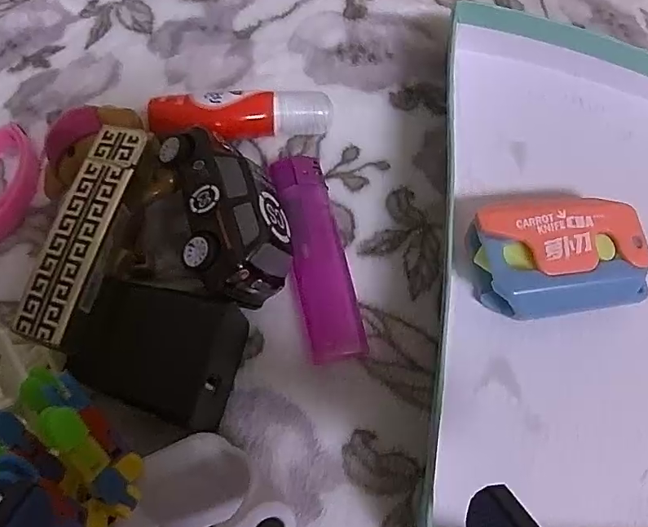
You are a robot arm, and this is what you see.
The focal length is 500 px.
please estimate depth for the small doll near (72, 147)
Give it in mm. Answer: Approximately 172 millimetres.
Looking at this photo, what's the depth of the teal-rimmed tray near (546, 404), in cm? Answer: Looks like 16.3 centimetres.
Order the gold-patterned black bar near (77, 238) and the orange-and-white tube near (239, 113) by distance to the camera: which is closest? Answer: That would be the gold-patterned black bar.
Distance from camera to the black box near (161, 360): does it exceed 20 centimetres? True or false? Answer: false
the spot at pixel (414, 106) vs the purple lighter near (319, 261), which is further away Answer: The spot at pixel (414, 106) lies farther out.
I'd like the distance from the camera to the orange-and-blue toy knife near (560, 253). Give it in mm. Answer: I'd say 162 millimetres.
